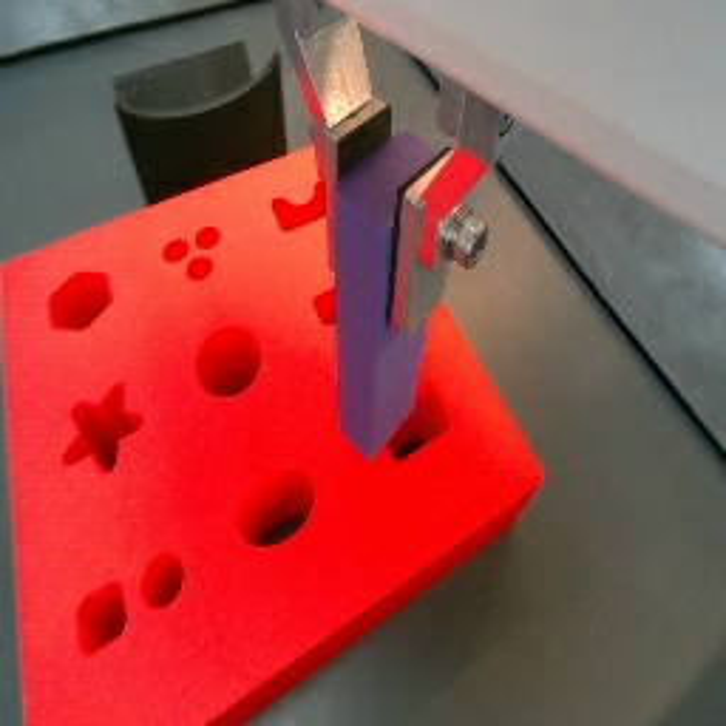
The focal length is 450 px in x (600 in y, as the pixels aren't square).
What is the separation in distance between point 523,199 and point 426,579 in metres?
0.264

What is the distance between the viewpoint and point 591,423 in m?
0.282

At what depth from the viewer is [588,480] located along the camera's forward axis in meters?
0.266

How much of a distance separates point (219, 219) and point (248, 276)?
4.3cm

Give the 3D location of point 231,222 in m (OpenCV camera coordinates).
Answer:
(-0.078, -0.068, 0.281)

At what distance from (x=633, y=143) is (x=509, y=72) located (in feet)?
0.065

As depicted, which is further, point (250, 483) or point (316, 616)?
point (250, 483)

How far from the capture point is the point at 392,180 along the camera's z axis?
0.418ft

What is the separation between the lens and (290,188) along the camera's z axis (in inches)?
11.69

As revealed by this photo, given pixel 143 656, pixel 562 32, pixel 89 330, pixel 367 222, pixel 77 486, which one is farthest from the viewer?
pixel 89 330

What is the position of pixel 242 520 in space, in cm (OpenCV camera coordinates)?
(-5.2, 5.4, 20.7)

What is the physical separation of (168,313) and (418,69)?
1.111 feet

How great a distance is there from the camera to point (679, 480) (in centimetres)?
26.7

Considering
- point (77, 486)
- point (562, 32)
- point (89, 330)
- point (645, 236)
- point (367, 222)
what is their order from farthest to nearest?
point (645, 236)
point (89, 330)
point (77, 486)
point (367, 222)
point (562, 32)

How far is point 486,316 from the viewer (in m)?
0.318

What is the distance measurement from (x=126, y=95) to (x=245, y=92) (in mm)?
128

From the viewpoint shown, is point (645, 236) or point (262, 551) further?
point (645, 236)

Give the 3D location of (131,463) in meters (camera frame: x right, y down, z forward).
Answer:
(-0.105, 0.035, 0.209)

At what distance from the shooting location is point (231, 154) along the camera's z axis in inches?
13.88

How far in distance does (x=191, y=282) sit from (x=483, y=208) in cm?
23.7

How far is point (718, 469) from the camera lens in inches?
10.67

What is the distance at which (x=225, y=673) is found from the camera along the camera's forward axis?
0.173 m

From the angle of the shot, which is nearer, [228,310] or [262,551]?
[262,551]
